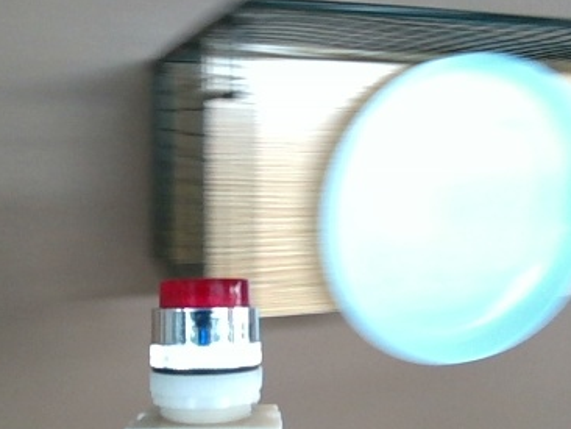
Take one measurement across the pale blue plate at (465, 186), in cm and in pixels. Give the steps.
Real size ≈ 18.1 cm
Edge pixels: (462, 55), (462, 361)
Size in the image = 361 - 55 = 306 px
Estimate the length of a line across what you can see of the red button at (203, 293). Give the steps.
Real size ≈ 2.3 cm
Edge pixels: (159, 293), (247, 293)
Size in the image = 247 - 159 = 88 px
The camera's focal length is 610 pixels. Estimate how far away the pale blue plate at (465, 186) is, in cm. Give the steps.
Distance from the camera = focal length × real size / size in the image = 610 × 18.1 / 306 = 36.1 cm
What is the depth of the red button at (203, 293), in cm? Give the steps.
Distance from the camera = focal length × real size / size in the image = 610 × 2.3 / 88 = 15.9 cm
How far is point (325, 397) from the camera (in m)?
0.56
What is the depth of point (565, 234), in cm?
37.9
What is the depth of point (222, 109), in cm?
30.8
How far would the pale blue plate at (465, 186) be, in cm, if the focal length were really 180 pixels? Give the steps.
Distance from the camera = focal length × real size / size in the image = 180 × 18.1 / 306 = 10.6 cm
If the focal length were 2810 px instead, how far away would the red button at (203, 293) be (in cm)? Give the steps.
Distance from the camera = focal length × real size / size in the image = 2810 × 2.3 / 88 = 73.4 cm
